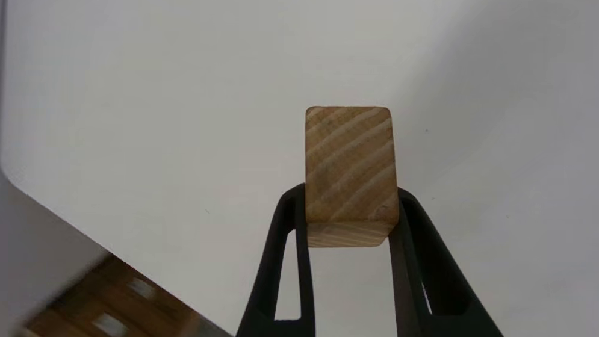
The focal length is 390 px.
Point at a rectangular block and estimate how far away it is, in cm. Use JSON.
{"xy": [351, 174], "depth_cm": 11.0}
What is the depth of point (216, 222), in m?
0.39
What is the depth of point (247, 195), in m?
0.36
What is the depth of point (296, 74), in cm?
28.9
